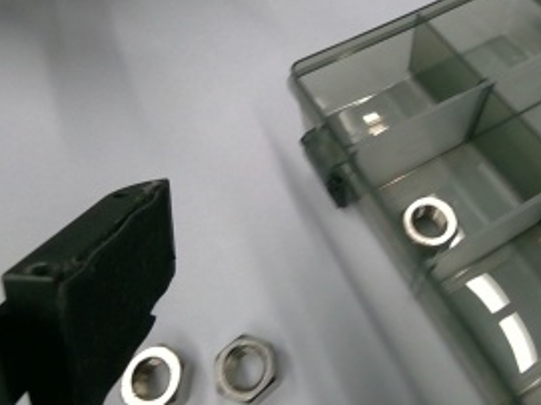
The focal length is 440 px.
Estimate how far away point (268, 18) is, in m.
0.260
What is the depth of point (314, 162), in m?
0.176
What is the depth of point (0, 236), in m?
0.198
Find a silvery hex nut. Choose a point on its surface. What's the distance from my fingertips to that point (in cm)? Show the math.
Where the fingertips would meet: pixel (355, 190), depth ≈ 11.2 cm
Silvery hex nut: pixel (246, 346), depth ≈ 15.8 cm
Ahead = object depth − fingertip depth = 15.8 − 11.2 = 4.6 cm
Right of the fingertips ≈ -3.6 cm
Down from the fingertips ≈ 6.0 cm
Distance = √(ahead² + right² + down²) = √(4.6² + (-3.6)² + 6.0²) = 8.4 cm
